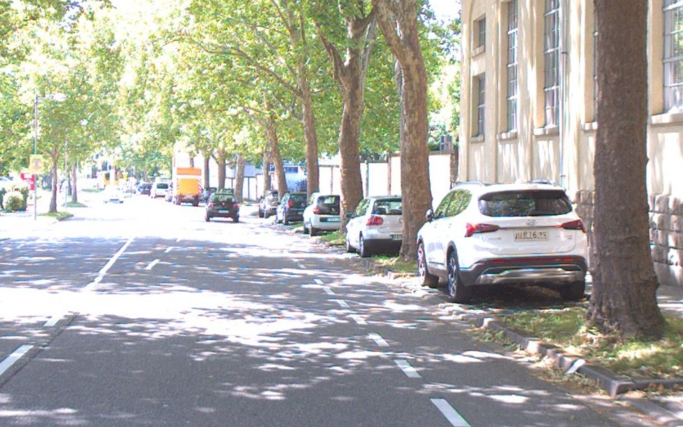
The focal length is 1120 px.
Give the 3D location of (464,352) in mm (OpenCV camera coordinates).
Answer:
(1208, 1314, 11223)

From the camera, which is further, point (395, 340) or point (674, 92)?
point (674, 92)

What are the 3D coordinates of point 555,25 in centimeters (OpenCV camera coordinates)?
(469, -396, 2505)

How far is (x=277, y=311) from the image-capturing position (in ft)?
47.7

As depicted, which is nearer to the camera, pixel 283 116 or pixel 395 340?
pixel 395 340

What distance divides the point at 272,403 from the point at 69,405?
1.47 metres

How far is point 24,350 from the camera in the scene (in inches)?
405

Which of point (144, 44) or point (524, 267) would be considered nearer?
point (524, 267)

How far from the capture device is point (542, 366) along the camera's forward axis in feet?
34.3

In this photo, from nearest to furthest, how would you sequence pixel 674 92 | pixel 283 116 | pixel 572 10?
pixel 674 92 < pixel 572 10 < pixel 283 116

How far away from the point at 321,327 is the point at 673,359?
427cm

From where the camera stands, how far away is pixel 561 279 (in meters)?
16.2

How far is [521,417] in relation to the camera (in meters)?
8.06

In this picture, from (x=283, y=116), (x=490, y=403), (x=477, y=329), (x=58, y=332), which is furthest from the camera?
(x=283, y=116)

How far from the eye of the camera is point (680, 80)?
727 inches

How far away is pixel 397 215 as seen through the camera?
88.4ft

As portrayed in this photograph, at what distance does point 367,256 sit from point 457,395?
1645cm

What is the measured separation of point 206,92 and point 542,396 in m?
47.7

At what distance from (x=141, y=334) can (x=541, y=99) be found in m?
16.1

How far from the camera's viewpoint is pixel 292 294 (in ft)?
56.0

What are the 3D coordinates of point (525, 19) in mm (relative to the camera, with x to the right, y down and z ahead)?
(4298, -4345, 26641)

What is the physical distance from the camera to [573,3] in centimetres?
2293

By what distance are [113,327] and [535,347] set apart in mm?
4542
